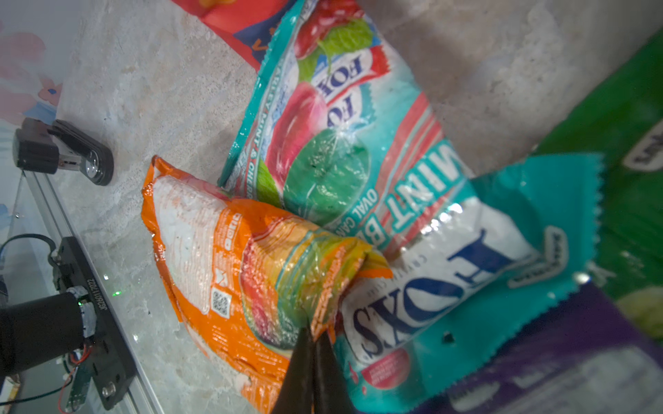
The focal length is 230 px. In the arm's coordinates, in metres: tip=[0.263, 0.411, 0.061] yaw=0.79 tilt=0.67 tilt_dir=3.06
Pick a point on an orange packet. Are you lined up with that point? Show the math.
Orange packet: at (222, 251)
Going straight down, the gripper lands at: (311, 339)
Offset right in the picture ≈ -0.040 m
Offset up in the picture ≈ 0.032 m
Picture right, in the arm's axes = (cos(yaw), sin(yaw)) = (cos(0.79), sin(0.79)) = (0.704, 0.710)
Picture up, in the arm's axes = (-sin(yaw), cos(yaw)) = (-0.710, 0.704)
Move = offset right × picture right + offset up × picture up = -0.040 × (0.704, 0.710) + 0.032 × (-0.710, 0.704) = (-0.051, -0.006) m
Goal = tip + move = (0.263, 0.411) + (-0.051, -0.006) = (0.212, 0.405) m
Length of the move = √((-0.051)² + (-0.006)²) = 0.051 m
Lined up (within 0.02 m)? 0.051 ≥ 0.02, so no
